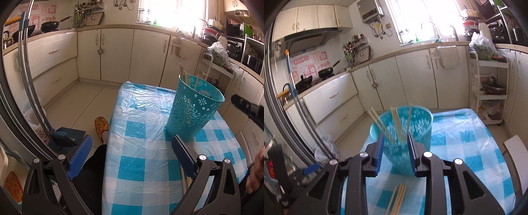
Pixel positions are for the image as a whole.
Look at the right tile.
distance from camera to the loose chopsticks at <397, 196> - 186mm
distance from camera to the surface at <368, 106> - 1506mm
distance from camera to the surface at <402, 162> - 191mm
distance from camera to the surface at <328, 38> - 1068mm
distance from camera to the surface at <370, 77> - 1204mm
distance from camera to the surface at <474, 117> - 337mm
